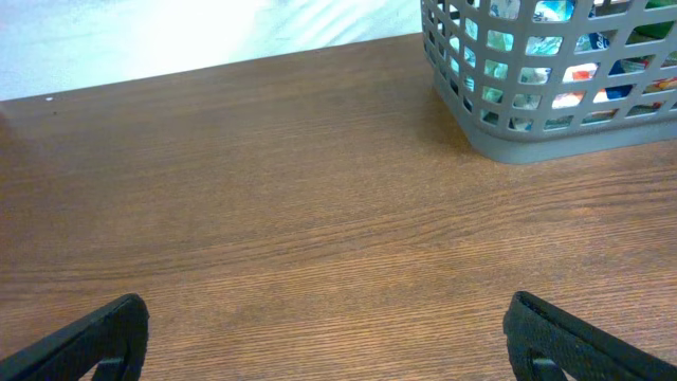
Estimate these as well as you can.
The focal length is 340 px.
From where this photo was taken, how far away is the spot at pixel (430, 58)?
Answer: 41 centimeters
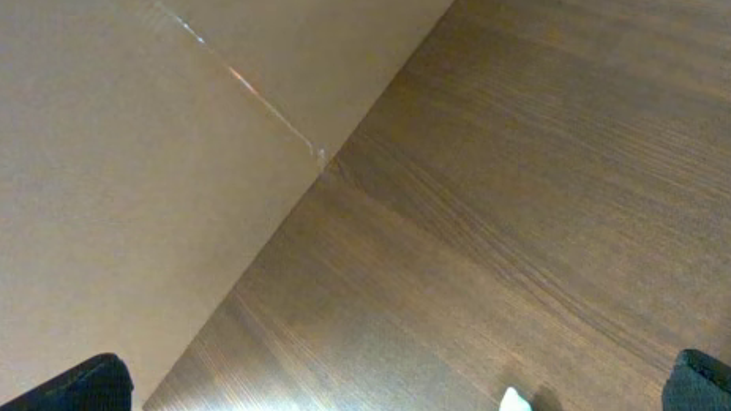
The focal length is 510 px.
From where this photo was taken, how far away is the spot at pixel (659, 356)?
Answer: 42 centimeters
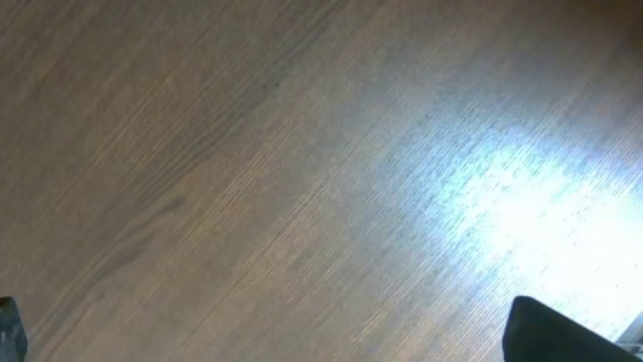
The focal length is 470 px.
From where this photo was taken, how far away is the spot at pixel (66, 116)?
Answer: 31 centimeters
